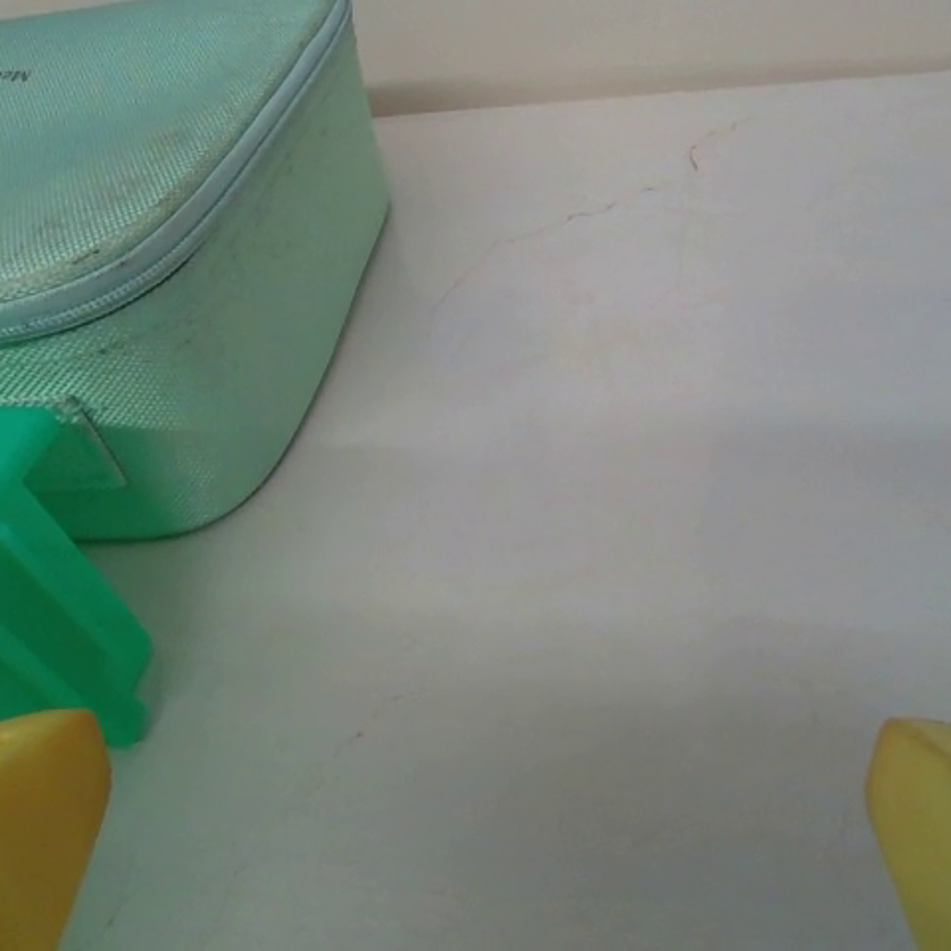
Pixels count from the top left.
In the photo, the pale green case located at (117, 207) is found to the left of the gripper.
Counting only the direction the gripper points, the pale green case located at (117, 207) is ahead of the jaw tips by 4.9 inches.
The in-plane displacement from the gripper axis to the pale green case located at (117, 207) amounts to 3.5 inches to the left and 1.8 inches up.
